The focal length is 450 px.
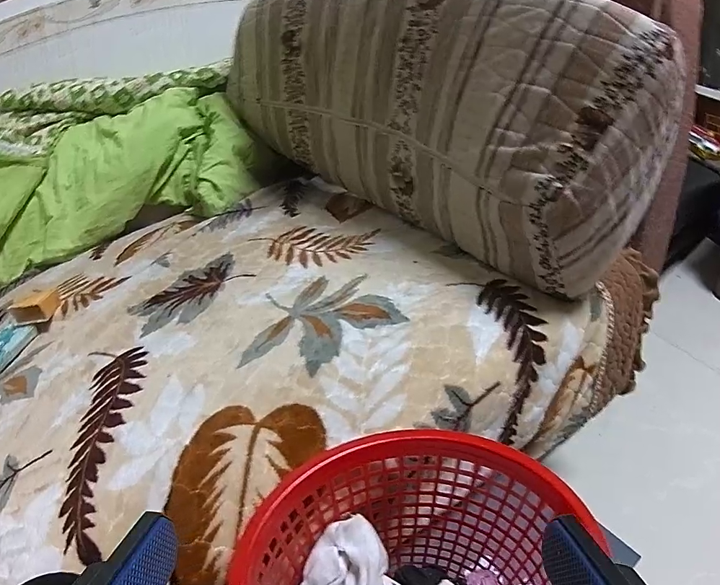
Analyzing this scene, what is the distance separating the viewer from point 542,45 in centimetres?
35.3

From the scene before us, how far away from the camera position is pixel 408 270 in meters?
0.504

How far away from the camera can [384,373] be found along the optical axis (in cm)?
35.1

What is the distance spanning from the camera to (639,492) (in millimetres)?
668

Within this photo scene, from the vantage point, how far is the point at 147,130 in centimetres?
73.8

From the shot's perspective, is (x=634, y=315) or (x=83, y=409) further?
(x=634, y=315)

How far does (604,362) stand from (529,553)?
1.079 ft

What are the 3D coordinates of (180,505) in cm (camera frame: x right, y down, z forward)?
(-11.8, 13.2, 24.4)

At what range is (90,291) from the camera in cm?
51.8

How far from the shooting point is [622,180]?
342 millimetres

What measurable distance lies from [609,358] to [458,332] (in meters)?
0.253

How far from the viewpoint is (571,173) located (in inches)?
13.96

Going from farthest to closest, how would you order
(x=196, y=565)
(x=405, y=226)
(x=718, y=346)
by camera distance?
1. (x=718, y=346)
2. (x=405, y=226)
3. (x=196, y=565)

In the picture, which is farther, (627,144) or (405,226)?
(405,226)

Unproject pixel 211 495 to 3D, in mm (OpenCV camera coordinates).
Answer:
(-97, 128, 253)

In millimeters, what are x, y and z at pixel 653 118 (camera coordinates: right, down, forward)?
(258, -173, 315)

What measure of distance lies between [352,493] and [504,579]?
0.136 m

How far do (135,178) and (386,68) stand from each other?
1.561 ft

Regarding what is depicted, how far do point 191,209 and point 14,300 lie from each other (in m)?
0.361

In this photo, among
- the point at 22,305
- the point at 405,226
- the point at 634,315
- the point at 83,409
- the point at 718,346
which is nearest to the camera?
the point at 83,409

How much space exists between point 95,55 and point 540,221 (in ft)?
3.528

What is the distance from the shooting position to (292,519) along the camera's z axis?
0.241m

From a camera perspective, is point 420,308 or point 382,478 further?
point 420,308
